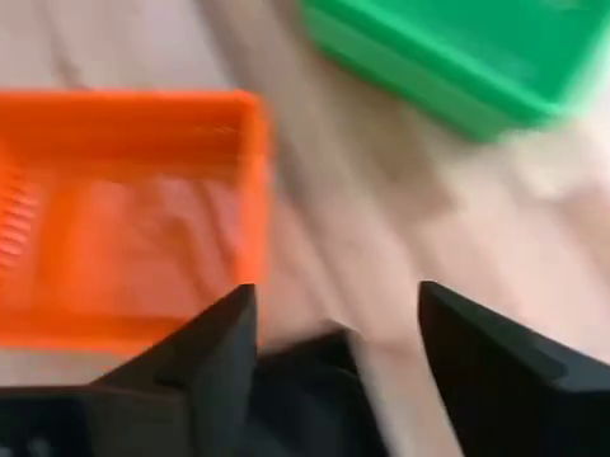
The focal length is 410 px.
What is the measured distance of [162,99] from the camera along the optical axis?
198mm

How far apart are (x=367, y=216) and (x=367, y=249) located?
19 millimetres

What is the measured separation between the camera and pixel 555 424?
0.185 ft

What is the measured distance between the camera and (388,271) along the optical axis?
22.9 cm

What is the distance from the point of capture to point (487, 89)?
19.1cm

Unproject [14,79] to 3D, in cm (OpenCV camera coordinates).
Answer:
(-19.8, -10.2, 27.6)

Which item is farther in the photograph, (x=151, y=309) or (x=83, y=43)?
(x=83, y=43)

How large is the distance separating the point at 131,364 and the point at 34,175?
0.801 feet

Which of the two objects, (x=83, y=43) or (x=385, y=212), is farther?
(x=83, y=43)

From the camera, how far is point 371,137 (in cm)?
24.8

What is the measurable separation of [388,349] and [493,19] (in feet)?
0.700

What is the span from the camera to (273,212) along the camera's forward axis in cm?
24.1

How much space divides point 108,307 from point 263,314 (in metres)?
0.090

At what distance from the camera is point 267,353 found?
223 mm

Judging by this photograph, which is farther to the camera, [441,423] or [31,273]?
[31,273]

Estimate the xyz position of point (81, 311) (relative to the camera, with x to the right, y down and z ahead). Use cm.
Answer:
(-12.8, 4.8, 23.5)

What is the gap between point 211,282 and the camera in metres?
0.232

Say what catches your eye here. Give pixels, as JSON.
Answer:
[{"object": "green basket", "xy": [473, 51]}]
